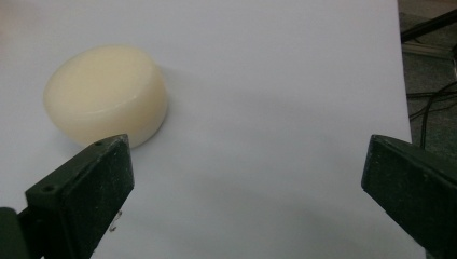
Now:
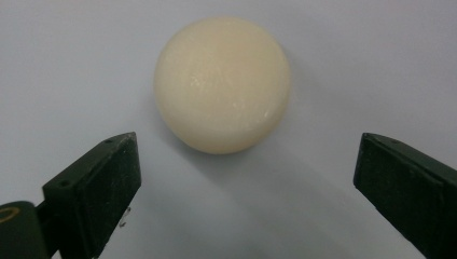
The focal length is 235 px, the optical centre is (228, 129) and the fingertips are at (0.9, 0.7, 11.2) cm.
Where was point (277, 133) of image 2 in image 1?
[172, 124]
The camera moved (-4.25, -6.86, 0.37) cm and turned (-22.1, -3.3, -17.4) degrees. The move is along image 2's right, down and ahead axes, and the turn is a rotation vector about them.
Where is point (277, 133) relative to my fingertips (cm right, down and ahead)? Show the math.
Match in image 1: (172, 124)
Lens distortion: small
Corrected for the turn = (172, 124) rotated by (22.1, 3.3, 17.4) degrees = (200, 13)
Shift in y = 13 - 133 = -120 px
Pixels from centre = 13 - 129 = -116 px
Depth = (focal length × move down - pixels from centre × move ahead) / shift = (235 × (-6.86) - (-116) × 0.37) / (-120) = (-1612.1 - (-42.92)) / (-120) = -1569.18 / (-120) = 13.1 cm
Right of the camera = (x - centre x) × depth / focal length = (277 - 228) × 13.1 / 235 = 2.7 cm
Down from the camera = (y - centre y) × depth / focal length = (133 - 129) × 13.1 / 235 = 0.2 cm
From the fingertips = (right, down, depth) - fingertips = (2.7, 0.2, 13.1) - (0.9, 0.7, 11.2) = (1.8, -0.5, 1.9) cm
Would the fingertips close on that exact spot? no
